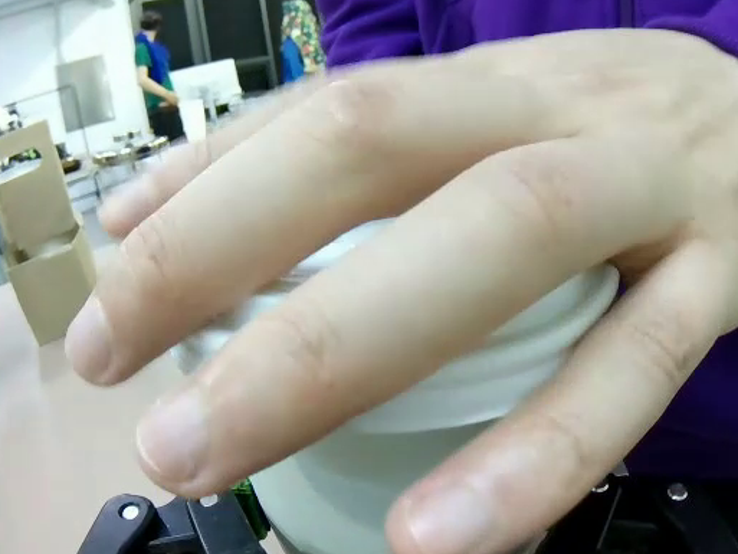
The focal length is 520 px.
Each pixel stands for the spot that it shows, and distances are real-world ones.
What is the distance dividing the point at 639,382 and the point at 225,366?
0.058m

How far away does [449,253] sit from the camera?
6.4 cm

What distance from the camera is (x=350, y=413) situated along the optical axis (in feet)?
0.217

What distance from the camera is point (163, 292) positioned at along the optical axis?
0.071 metres

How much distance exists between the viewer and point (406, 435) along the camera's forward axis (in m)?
0.074

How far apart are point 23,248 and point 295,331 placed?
0.618 meters

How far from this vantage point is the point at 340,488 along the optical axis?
8.3cm

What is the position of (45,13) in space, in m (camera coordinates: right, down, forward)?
(-3.799, -3.088, 4.765)

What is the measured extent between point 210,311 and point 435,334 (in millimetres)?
33

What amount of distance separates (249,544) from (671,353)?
3.06 inches

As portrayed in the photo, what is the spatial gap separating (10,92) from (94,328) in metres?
6.631

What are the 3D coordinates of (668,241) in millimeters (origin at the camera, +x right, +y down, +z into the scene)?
(49, -6, 76)

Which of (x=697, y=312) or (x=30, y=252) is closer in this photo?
(x=697, y=312)

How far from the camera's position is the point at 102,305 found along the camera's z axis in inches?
2.84

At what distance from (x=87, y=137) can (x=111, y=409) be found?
20.494ft

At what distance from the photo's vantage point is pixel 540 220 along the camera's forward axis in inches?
2.53

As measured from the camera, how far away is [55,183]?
0.521m

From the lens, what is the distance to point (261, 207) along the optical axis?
0.071 meters

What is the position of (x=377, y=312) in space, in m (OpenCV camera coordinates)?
(0.001, 0.004, 0.063)

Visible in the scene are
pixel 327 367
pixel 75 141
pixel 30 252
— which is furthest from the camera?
pixel 75 141

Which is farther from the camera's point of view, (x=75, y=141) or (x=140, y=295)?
(x=75, y=141)

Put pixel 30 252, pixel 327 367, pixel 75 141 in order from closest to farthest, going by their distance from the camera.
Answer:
1. pixel 327 367
2. pixel 30 252
3. pixel 75 141

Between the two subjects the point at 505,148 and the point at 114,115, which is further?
the point at 114,115
